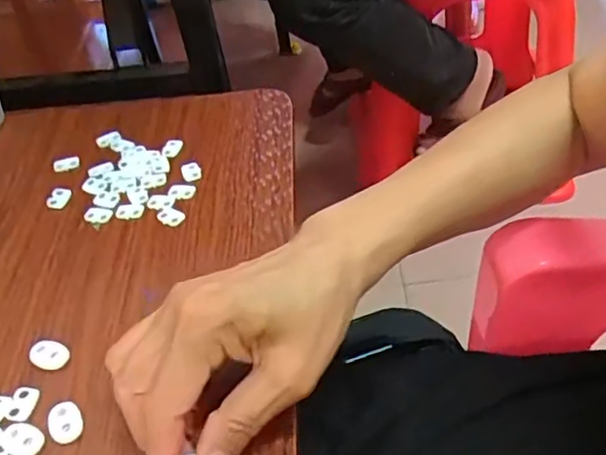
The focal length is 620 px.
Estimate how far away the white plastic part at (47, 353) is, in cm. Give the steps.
Endpoints: (28, 356), (71, 356)
Real size ≈ 2.4 cm
Size in the image = 71 - 28 = 43 px
Depth = focal length · real size / size in the image = 620 · 2.4 / 43 = 34.6 cm
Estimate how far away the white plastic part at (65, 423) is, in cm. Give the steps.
Endpoints: (64, 401), (64, 445)
Real size ≈ 2.2 cm
Size in the image = 445 - 401 = 44 px
Depth = focal length · real size / size in the image = 620 · 2.2 / 44 = 31.0 cm
